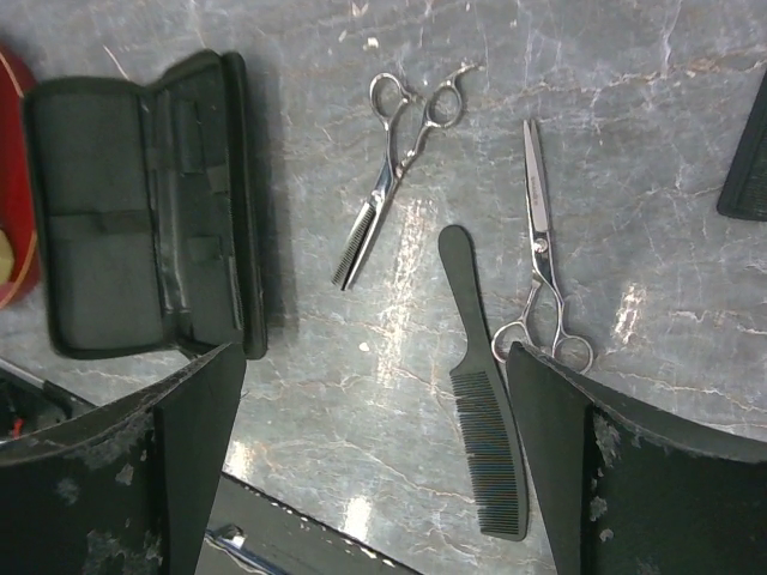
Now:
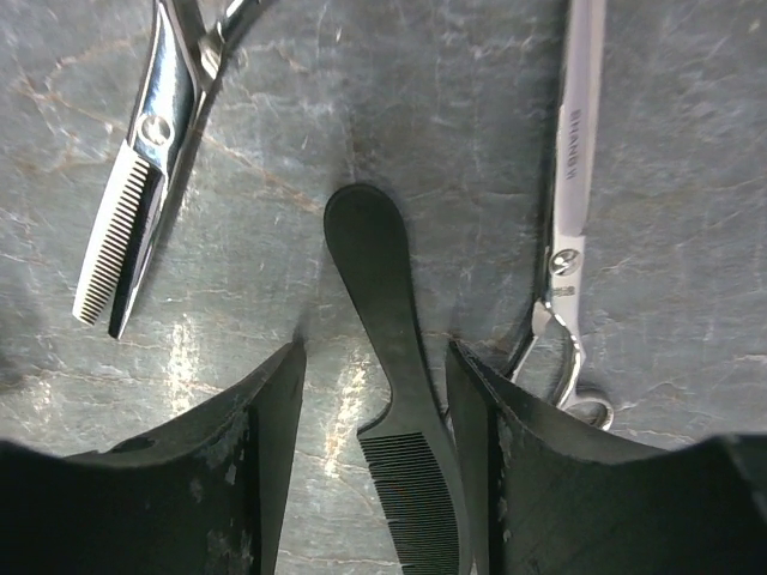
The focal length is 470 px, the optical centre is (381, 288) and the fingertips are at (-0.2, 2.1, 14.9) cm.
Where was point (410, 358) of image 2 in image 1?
[476, 315]
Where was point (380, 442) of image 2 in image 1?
[462, 379]
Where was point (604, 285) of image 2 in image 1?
[571, 264]
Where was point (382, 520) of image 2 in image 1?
[464, 449]
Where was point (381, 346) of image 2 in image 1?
[462, 308]
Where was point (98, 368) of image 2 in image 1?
[331, 314]
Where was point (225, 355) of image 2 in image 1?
[386, 307]
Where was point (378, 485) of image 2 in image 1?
[460, 415]
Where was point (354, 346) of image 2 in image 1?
[448, 302]
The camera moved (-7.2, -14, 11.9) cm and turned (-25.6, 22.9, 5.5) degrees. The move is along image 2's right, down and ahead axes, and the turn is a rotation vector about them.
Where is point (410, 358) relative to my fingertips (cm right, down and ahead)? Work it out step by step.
Same point in image 1: (476, 315)
Lens distortion: small
With the camera's turn undone = (476, 315) rotated by (25.6, -22.9, -5.5) degrees = (274, 92)
Disparity in y = 92 - 358 = -266 px
Pixels from centre = 92 - 288 = -196 px
Depth = (focal length * move down - pixels from centre * move ahead) / disparity = (470 * (-14) - (-196) * 11.9) / (-266) = (-6580 - (-2332.4)) / (-266) = -4247.6 / (-266) = 16.0 cm
Right of the camera = (x - centre x) * depth / focal length = (410 - 381) * 16.0 / 470 = 1.0 cm
Down from the camera = (y - centre y) * depth / focal length = (358 - 288) * 16.0 / 470 = 2.4 cm
From the fingertips = (right, down, depth) - fingertips = (1.0, 2.4, 16.0) - (-0.2, 2.1, 14.9) = (1.2, 0.3, 1.1) cm
Between the fingers? maybe
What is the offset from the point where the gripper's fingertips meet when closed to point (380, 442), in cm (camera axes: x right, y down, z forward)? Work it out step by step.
Same point in image 1: (462, 379)
Lens distortion: small
With the camera's turn undone = (462, 379) rotated by (25.6, -22.9, -5.5) degrees = (266, 163)
Disparity in y = 163 - 442 = -279 px
Pixels from centre = 163 - 288 = -125 px
Depth = (focal length * move down - pixels from centre * move ahead) / disparity = (470 * (-14) - (-125) * 11.9) / (-279) = (-6580 - (-1487.5)) / (-279) = -5092.5 / (-279) = 18.3 cm
Right of the camera = (x - centre x) * depth / focal length = (380 - 381) * 18.3 / 470 = 0.0 cm
Down from the camera = (y - centre y) * depth / focal length = (442 - 288) * 18.3 / 470 = 6.0 cm
From the fingertips = (right, down, depth) - fingertips = (0.0, 6.0, 18.3) - (-0.2, 2.1, 14.9) = (0.2, 3.9, 3.4) cm
Between the fingers? no
